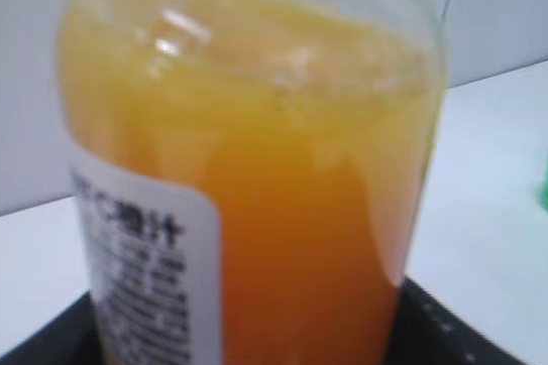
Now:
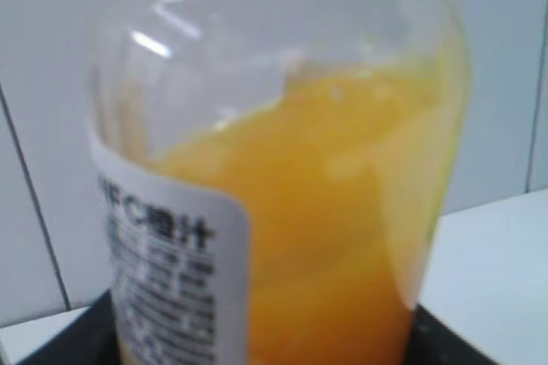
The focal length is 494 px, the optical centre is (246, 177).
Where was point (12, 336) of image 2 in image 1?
out of view
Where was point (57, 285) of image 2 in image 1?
out of view
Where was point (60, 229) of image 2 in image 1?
out of view
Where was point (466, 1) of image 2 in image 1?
out of view
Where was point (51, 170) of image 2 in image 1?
out of view
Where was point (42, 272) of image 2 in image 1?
out of view
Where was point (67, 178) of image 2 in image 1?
out of view
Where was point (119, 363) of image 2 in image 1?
on the gripper
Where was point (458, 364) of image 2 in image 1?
on the gripper
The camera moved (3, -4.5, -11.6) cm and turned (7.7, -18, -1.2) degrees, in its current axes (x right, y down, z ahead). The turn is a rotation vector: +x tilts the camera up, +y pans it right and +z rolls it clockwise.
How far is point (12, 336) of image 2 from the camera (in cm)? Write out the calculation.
In image 1: out of view, so can't triangulate
Depth by eye ≈ 35.5 cm
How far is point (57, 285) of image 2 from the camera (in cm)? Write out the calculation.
In image 1: out of view, so can't triangulate
Depth by eye ≈ 37.8 cm
